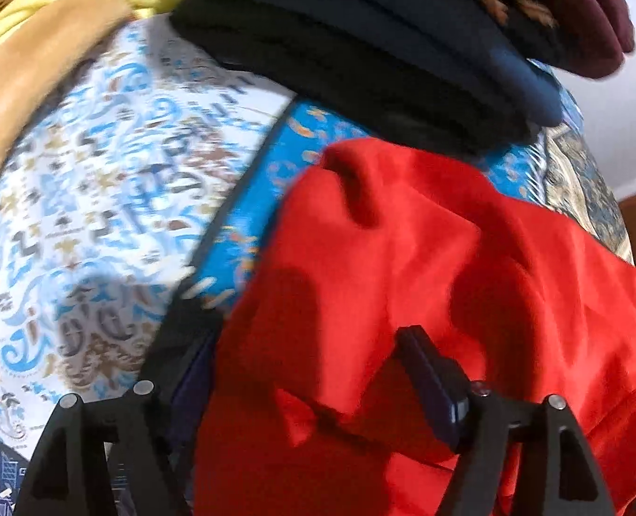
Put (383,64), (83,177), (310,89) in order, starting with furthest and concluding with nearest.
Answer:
(310,89), (383,64), (83,177)

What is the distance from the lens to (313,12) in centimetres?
11.2

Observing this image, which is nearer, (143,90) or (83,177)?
(83,177)

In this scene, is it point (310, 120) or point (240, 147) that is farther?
point (310, 120)

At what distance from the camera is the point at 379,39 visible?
4.60 inches

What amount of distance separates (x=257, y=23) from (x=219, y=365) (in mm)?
175

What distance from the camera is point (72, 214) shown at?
0.275 feet

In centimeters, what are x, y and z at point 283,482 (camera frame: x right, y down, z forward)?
(-1.2, 7.9, 7.9)

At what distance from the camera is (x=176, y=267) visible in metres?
0.105

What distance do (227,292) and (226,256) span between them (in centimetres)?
1.5

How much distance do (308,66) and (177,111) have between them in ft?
0.261

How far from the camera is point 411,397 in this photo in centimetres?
9.2

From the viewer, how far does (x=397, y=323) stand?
0.104m

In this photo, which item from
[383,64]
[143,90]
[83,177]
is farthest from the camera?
[383,64]

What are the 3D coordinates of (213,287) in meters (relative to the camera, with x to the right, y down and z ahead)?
(-0.041, 0.012, 0.108)

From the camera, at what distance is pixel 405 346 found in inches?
3.80

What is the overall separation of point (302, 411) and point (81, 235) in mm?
108

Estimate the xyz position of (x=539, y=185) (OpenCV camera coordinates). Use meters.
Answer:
(0.206, -0.067, 0.205)

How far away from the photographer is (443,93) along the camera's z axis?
139mm

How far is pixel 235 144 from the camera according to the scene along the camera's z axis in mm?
127

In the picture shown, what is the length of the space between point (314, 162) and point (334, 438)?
0.406ft

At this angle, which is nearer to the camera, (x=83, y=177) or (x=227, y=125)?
(x=83, y=177)

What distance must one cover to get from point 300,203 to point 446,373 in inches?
3.14
